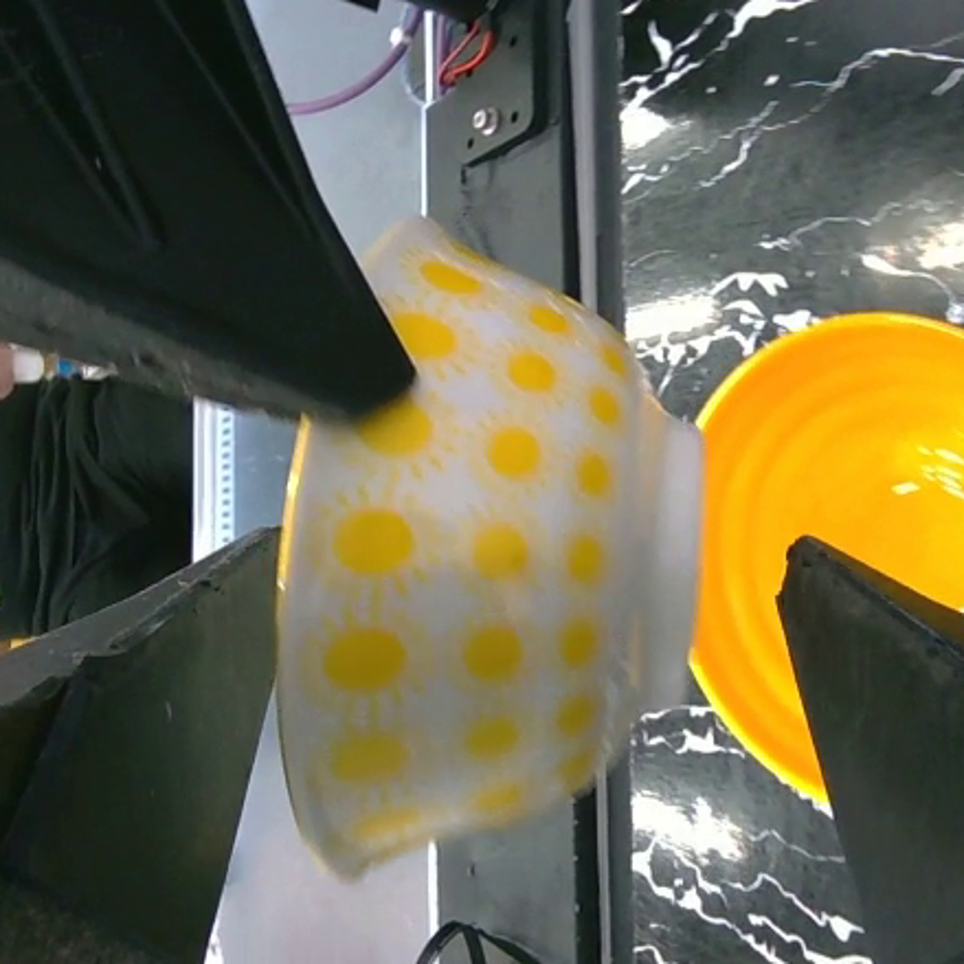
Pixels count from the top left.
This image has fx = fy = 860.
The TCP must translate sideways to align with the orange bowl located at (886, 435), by 10 cm to the right.
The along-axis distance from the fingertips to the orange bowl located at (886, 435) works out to 8 cm.
